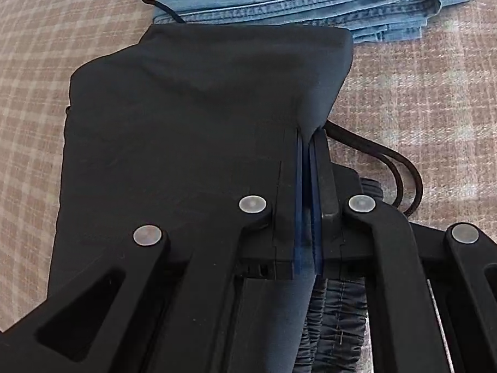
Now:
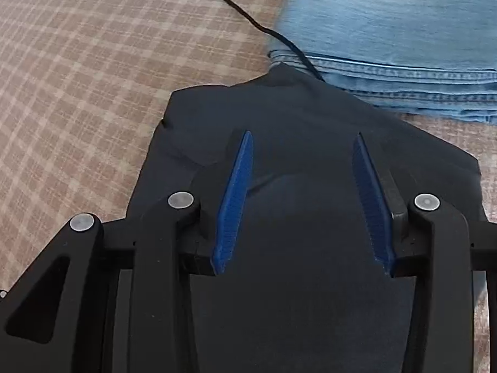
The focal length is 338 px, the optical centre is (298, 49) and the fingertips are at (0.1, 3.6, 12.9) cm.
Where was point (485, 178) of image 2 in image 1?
[387, 102]
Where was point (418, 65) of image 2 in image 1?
out of view
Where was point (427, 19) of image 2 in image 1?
out of view
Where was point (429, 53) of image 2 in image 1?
out of view
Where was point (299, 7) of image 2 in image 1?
out of view
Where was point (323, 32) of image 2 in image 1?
out of view
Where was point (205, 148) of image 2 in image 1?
[107, 121]
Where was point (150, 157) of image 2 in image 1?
[66, 142]
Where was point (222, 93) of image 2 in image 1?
[102, 63]
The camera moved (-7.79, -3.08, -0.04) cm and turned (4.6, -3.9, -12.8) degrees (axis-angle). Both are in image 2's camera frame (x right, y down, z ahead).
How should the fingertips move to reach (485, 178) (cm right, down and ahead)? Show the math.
Match in image 1: (387, 102)
Lens distortion: too large to triangulate
Estimated depth ≈ 21.4 cm
Right of the camera ≈ 14.2 cm
Down from the camera ≈ 9.8 cm
Offset = (right, down, depth) - fingertips = (14.2, 9.8, 21.4) - (0.1, 3.6, 12.9) = (14.1, 6.2, 8.5) cm
Between the fingers? no
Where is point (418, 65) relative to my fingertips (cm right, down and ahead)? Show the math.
Match in image 1: out of view, so can't triangulate
Estimated depth ≈ 24.7 cm
Right of the camera ≈ 9.2 cm
Down from the camera ≈ 1.3 cm
Offset = (right, down, depth) - fingertips = (9.2, 1.3, 24.7) - (0.1, 3.6, 12.9) = (9.1, -2.3, 11.8) cm
Between the fingers? no
